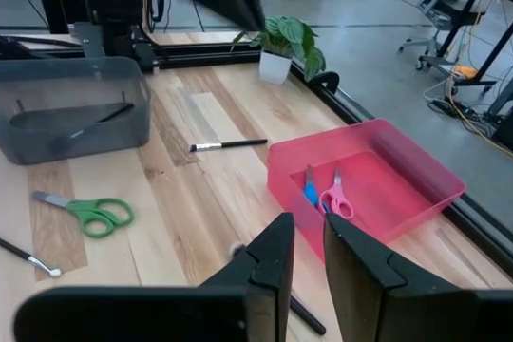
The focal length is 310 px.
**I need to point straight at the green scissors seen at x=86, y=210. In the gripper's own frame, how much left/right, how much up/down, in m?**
The sideways and vertical offset from the gripper's axis to the green scissors seen at x=86, y=210 is 0.247 m to the left and 0.118 m down.

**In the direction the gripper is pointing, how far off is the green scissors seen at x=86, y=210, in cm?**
Only counting the approach direction, the green scissors seen at x=86, y=210 is forward of the fingertip plane by 23.7 cm.

